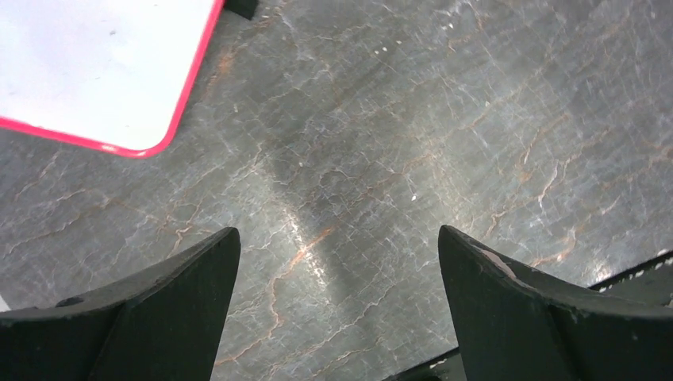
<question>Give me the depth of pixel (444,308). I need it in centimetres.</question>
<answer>Approx. 33.5 cm</answer>
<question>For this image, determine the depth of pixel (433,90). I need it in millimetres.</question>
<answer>Approx. 301 mm</answer>
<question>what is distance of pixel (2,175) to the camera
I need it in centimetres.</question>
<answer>Approx. 28.5 cm</answer>
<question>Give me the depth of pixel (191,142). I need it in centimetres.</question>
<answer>Approx. 29.2 cm</answer>
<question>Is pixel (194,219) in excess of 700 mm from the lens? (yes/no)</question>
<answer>No</answer>
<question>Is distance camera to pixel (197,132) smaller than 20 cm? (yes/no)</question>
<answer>No</answer>
